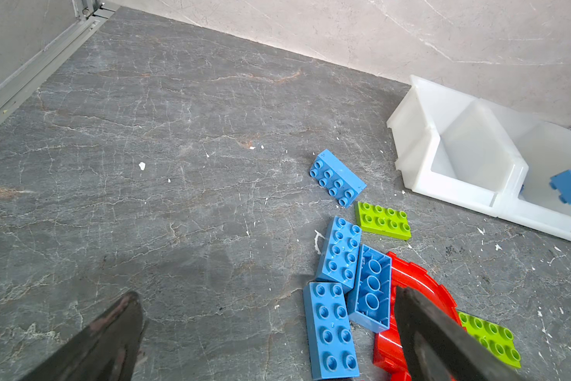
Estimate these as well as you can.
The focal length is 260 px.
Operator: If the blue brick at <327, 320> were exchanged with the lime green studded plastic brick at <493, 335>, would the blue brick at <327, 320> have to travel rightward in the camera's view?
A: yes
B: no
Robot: A
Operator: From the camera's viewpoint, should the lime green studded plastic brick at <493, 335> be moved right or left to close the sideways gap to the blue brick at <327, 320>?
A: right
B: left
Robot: B
